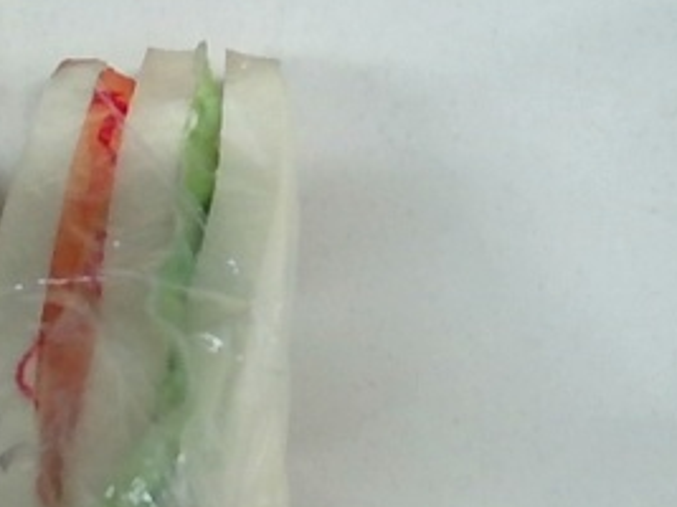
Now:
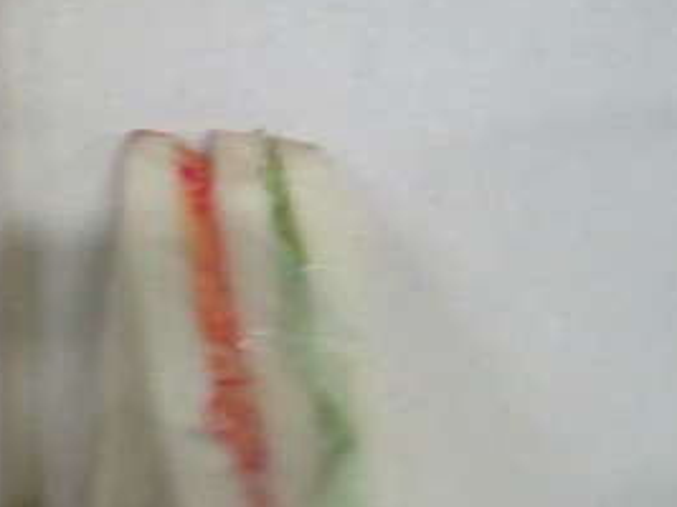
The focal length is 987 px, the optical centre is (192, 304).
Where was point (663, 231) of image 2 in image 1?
out of view
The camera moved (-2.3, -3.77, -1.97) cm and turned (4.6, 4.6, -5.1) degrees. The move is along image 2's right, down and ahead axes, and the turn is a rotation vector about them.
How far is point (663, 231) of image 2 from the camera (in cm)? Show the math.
Same point in image 1: out of view, so can't triangulate
Estimated depth ≈ 24.6 cm
